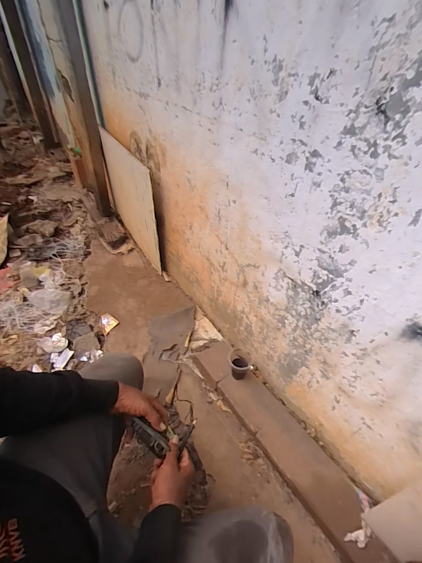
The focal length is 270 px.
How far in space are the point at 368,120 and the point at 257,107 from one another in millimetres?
221

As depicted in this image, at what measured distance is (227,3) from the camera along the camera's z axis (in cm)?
49.1

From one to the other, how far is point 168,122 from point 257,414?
2.967 feet

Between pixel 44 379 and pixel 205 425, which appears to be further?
pixel 205 425

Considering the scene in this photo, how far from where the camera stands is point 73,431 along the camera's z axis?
1.607 ft

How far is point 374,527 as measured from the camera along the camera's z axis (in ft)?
1.905

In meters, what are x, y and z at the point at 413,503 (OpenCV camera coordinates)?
(0.381, 0.417, 0.504)

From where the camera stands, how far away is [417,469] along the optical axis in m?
0.506

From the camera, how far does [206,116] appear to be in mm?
647

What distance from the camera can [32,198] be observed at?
1964 millimetres

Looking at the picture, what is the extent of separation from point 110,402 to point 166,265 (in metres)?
0.810

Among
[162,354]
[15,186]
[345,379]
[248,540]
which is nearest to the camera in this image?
[248,540]

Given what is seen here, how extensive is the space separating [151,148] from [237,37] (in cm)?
53.4

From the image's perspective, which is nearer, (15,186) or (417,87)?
(417,87)

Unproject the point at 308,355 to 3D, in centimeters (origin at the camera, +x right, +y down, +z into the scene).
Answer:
(23.8, 18.1, 65.6)

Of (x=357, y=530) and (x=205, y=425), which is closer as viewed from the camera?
(x=357, y=530)

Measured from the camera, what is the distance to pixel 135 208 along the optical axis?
1275mm

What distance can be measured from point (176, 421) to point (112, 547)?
42.0 centimetres

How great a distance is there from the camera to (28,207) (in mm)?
1904

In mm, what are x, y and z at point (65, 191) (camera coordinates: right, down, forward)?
(-1112, -689, 2048)

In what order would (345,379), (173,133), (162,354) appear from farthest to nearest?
(162,354), (173,133), (345,379)

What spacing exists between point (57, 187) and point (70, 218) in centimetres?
54.9

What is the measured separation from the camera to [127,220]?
1499mm
